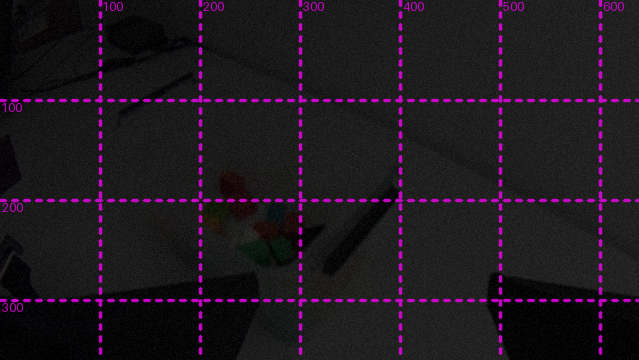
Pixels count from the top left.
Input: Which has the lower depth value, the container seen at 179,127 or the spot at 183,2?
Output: container seen at 179,127
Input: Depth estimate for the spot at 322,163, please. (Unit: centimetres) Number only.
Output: 39.6
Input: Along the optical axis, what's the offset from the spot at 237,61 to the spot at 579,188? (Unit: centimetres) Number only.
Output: -42.0
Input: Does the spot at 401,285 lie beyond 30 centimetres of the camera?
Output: Yes.
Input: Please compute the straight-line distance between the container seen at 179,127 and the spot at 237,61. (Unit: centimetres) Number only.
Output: 50.7
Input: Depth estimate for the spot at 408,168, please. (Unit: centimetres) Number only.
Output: 57.4
